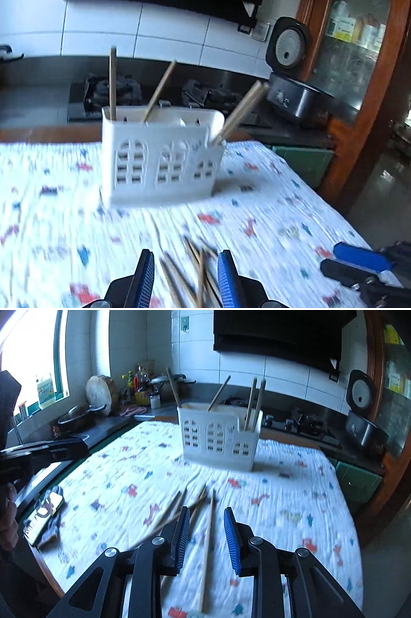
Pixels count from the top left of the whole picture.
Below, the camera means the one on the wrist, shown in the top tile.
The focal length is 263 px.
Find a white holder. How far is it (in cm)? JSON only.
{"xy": [162, 155], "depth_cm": 37.0}
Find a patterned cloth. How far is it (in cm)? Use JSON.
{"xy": [22, 215], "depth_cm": 34.0}
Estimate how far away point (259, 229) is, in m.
0.42
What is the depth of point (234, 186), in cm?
52.0
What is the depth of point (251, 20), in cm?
105.4
